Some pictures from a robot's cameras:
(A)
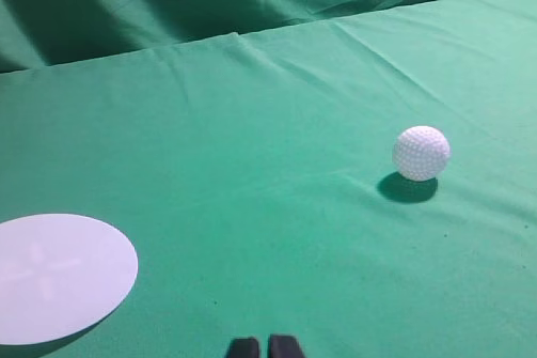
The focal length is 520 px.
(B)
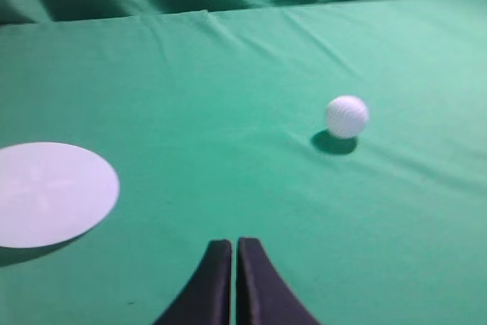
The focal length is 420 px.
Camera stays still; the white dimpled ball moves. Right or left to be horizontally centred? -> Left.
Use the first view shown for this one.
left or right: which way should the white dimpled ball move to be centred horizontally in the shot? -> Left.
